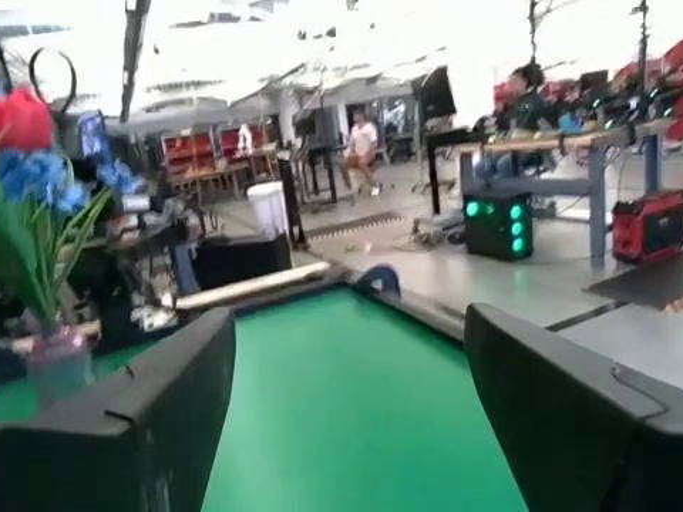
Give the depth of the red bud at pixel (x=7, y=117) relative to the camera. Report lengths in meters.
0.413 m.

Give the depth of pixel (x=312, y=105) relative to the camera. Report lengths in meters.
5.174 m.

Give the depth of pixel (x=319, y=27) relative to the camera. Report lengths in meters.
4.961 m.

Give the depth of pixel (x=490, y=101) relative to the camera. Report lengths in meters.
4.093 m.

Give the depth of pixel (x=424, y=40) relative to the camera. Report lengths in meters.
5.152 m.

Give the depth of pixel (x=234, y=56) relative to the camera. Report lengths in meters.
4.880 m.

